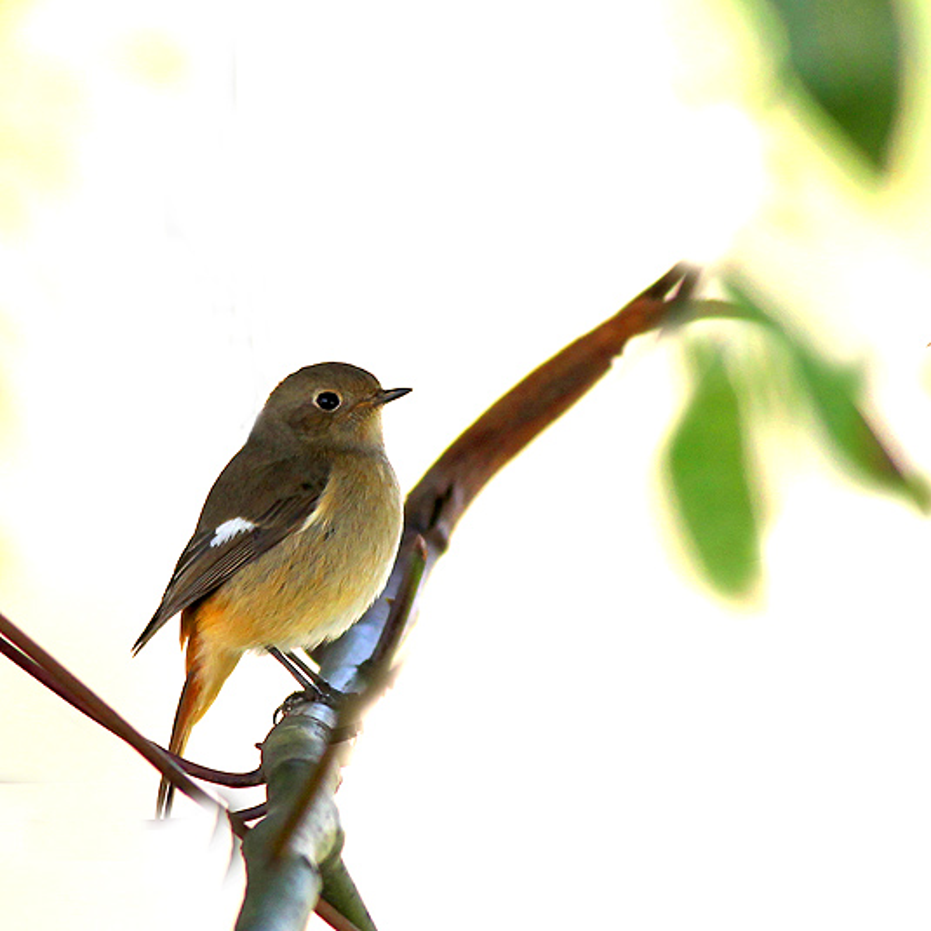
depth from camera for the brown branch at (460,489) 466 millimetres
